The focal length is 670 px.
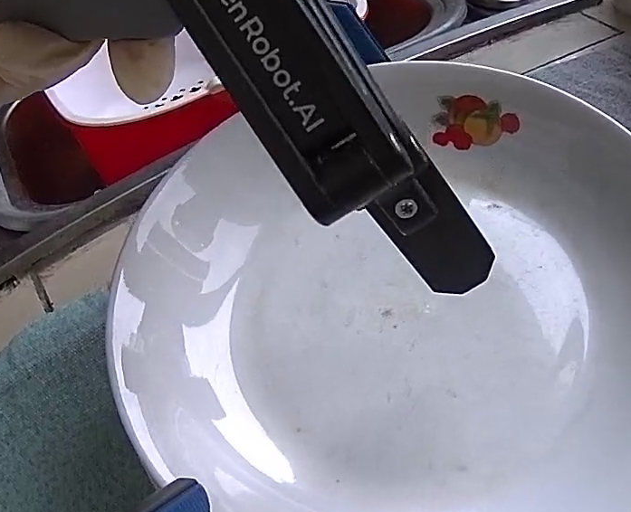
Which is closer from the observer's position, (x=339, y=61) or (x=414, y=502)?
(x=339, y=61)

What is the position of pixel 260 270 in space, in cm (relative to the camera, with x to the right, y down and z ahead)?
(-1.5, 0.4, 18.7)

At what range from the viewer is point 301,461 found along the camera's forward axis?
155 millimetres

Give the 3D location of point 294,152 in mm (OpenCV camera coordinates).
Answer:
(-4, -17, 113)

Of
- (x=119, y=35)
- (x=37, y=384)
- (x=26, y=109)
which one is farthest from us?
(x=26, y=109)

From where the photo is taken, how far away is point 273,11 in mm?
107

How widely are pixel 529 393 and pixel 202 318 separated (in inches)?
3.35

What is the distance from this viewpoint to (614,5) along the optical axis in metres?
0.393

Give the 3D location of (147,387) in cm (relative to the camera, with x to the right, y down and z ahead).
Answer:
(-4.0, 3.0, 15.4)

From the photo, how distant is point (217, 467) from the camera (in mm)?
148

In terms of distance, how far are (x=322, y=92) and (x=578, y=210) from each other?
110mm

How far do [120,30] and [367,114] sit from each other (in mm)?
93

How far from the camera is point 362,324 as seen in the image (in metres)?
0.177

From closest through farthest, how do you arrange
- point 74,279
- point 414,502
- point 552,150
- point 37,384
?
point 414,502
point 552,150
point 37,384
point 74,279

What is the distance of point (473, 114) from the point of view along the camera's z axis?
0.208m

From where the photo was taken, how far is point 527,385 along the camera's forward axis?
0.521 ft

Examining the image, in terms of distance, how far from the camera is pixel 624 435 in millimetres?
138

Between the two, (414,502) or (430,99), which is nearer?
(414,502)

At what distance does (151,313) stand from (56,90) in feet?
0.914

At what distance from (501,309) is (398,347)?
30 mm

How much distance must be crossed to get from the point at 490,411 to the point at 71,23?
0.486ft

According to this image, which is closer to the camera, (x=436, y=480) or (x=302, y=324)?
(x=436, y=480)

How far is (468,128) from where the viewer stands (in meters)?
0.209
